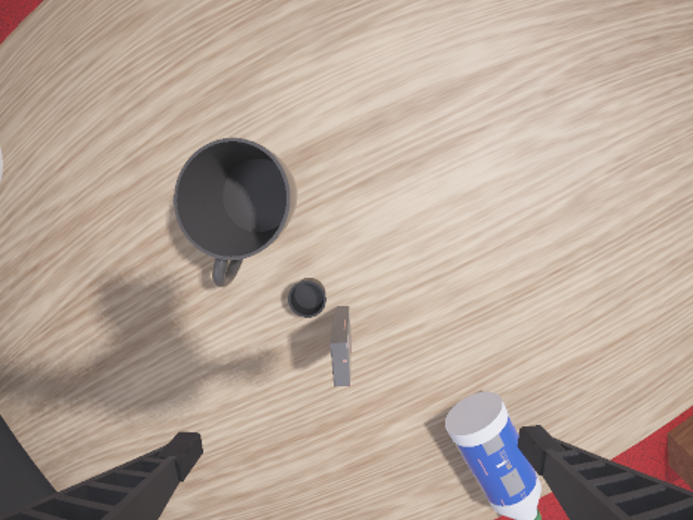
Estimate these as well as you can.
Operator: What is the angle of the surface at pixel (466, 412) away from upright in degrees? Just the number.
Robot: 0
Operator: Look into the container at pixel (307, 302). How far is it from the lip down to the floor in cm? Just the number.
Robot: 1.5
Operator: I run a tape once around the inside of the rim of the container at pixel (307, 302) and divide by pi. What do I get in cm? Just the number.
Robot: 2.8
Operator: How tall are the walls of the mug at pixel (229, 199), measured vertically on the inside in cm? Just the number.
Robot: 8.2
